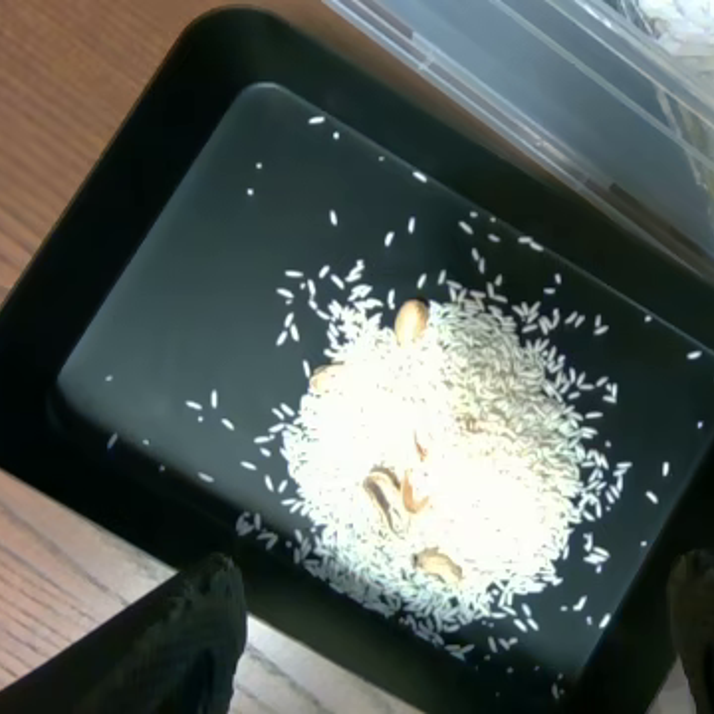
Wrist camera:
**Which side of the fingers is the black tray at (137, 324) on, and how far over?**
128mm to the left.

**what's the forward distance to the black tray from the fingertips along the approach axis**
Around 169mm.

